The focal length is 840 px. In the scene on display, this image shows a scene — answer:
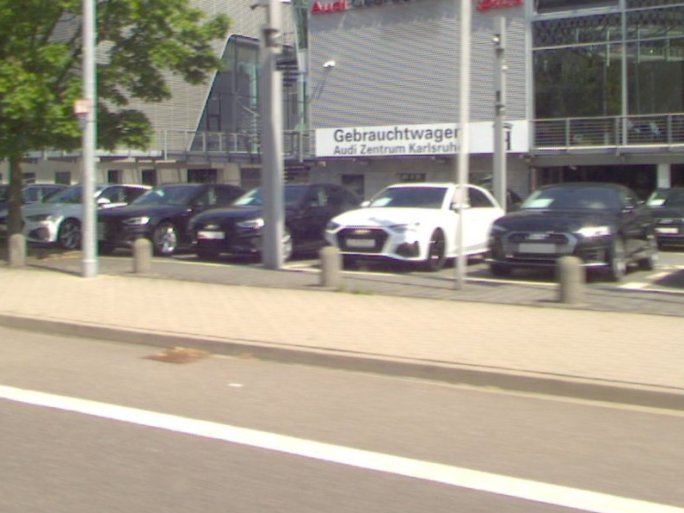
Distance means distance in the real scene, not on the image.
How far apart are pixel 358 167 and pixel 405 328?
78.5 ft

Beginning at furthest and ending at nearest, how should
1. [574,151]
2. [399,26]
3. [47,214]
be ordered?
[399,26] → [574,151] → [47,214]

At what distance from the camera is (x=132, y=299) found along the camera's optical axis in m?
9.98

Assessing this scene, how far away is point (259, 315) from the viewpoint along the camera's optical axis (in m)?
8.86

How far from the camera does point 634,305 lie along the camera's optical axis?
9222mm

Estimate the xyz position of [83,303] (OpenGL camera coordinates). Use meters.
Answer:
(-2.99, -0.52, -9.72)

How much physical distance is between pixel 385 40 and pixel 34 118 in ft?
62.4

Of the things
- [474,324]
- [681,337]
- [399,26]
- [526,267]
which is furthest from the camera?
[399,26]

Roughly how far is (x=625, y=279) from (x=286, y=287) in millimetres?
5395

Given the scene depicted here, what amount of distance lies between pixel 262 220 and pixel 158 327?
5256mm

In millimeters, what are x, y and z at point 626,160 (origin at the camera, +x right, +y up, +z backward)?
(9008, 2961, -27031)

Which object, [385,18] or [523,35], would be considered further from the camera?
[385,18]

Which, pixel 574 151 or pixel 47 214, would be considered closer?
pixel 47 214

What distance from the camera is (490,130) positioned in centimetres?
2791

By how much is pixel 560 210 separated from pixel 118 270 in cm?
657

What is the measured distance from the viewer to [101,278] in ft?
37.8

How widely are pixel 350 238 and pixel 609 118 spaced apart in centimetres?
1970

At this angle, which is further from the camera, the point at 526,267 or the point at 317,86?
the point at 317,86

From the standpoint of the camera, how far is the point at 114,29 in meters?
15.9

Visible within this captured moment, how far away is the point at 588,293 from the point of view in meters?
10.4

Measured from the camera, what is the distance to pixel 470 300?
30.8ft

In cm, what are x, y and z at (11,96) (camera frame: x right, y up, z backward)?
(-505, 234, -1256)

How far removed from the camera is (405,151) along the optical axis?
96.5 ft
